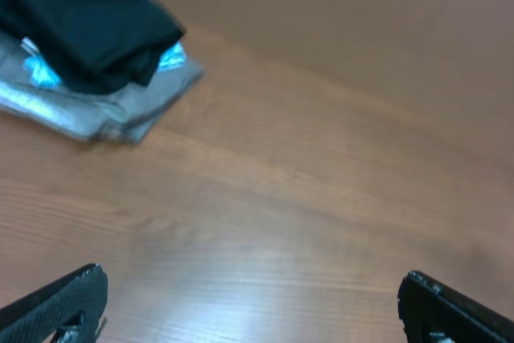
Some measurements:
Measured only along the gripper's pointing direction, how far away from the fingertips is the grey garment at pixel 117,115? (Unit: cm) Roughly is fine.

34cm

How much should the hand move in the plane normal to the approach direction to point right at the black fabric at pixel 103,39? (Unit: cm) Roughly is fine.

21cm left, 5cm up

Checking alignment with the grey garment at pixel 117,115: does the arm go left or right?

Left

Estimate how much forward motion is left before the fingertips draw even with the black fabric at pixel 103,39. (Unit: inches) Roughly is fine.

15in

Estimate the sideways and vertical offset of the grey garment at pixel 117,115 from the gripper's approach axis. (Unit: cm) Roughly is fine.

19cm left, 4cm down

